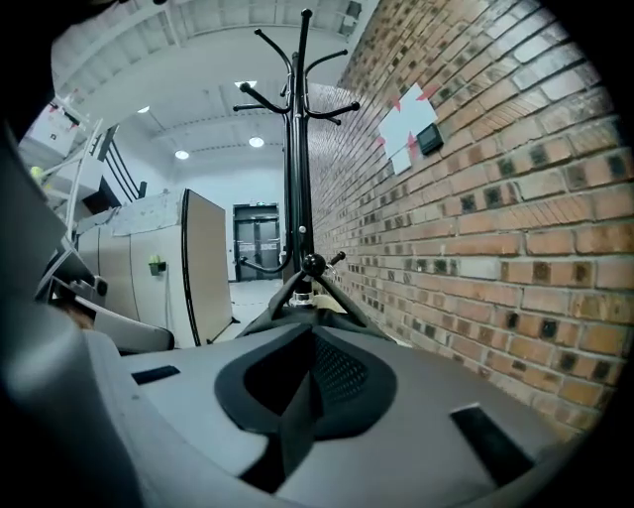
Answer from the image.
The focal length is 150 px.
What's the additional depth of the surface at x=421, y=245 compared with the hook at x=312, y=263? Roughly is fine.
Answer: 35 centimeters
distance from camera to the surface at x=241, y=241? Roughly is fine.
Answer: 476 centimeters
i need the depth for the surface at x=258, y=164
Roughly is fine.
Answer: 475 centimeters
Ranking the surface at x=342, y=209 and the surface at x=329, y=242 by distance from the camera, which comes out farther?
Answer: The surface at x=329, y=242
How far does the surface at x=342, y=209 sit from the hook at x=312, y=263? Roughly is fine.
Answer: 108 centimeters
